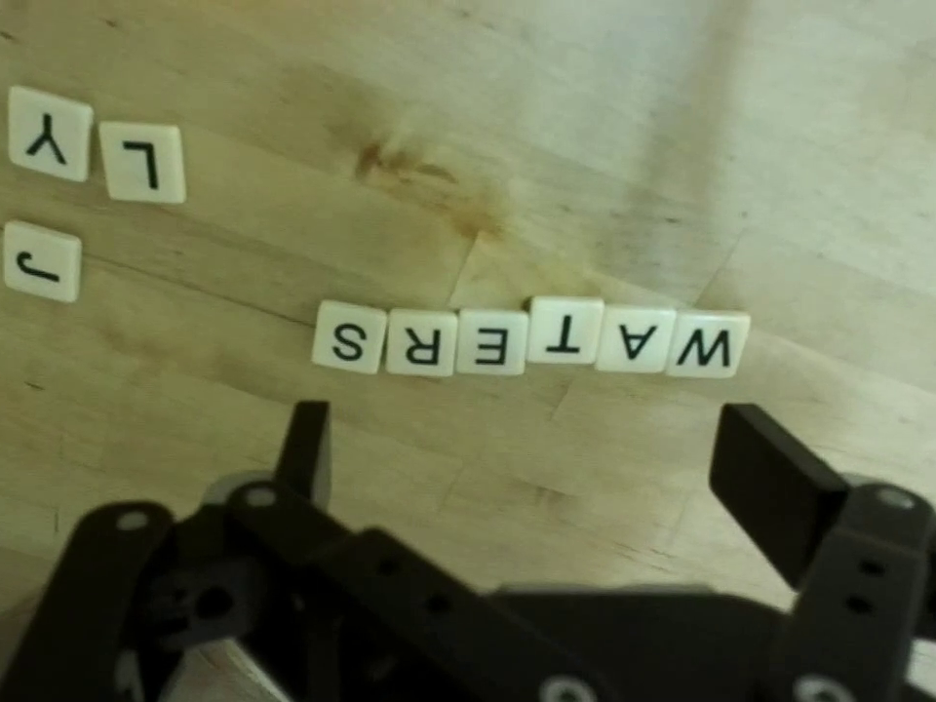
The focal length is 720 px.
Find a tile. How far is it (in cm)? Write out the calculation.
Pixel: (48, 118)
Edges: (9, 124), (89, 144)
Apparent span = sqrt((89 - 9)^2 + (144 - 124)^2) = 82 px
True span: about 1.9 cm
Distance = focal length * true span / apparent span = 720 * 1.9 / 82 = 16.7 cm
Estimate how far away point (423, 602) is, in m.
0.085
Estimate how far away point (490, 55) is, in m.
0.161
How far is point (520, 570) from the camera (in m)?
0.237
